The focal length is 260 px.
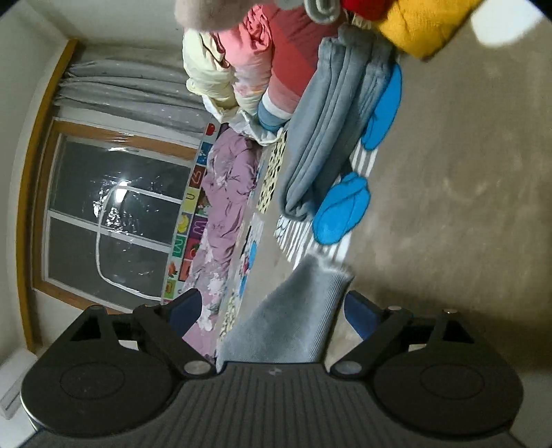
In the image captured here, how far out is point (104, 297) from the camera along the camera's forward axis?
5.887 ft

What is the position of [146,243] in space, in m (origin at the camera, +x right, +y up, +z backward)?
(-0.951, -0.076, -1.762)

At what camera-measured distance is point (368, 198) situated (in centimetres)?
17.9

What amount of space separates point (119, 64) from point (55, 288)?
201.5 centimetres

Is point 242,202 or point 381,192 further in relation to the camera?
point 242,202

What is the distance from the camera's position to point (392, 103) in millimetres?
165

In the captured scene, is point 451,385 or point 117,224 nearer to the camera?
point 451,385

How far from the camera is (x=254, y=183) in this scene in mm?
1267

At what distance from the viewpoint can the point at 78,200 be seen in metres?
1.638

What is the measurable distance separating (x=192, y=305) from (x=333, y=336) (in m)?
0.103

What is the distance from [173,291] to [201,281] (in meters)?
0.422

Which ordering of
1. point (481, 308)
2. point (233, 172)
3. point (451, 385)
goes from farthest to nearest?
point (233, 172) → point (481, 308) → point (451, 385)

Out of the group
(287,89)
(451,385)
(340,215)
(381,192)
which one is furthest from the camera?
(287,89)

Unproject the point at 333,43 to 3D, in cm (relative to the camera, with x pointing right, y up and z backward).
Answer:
(5.4, 17.2, -18.0)

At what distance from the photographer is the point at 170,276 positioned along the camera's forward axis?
70.51 inches

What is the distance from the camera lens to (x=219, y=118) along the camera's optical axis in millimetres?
812

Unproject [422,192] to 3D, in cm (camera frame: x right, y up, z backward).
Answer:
(8.1, 2.2, -12.1)

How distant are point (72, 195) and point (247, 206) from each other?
5.110 ft

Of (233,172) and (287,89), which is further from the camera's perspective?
(233,172)

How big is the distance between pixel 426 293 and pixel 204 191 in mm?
1734

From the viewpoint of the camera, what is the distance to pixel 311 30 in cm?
31.4

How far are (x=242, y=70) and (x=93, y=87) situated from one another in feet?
5.755

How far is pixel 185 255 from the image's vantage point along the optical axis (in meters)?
1.775
